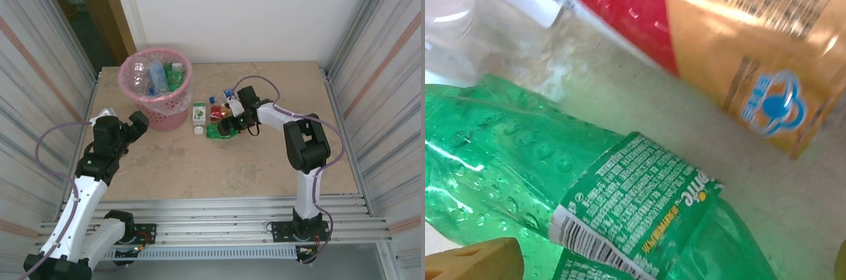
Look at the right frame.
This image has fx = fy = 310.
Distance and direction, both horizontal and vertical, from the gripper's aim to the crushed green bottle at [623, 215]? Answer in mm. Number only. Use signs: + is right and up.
-13, 24
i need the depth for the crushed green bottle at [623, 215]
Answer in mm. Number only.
73
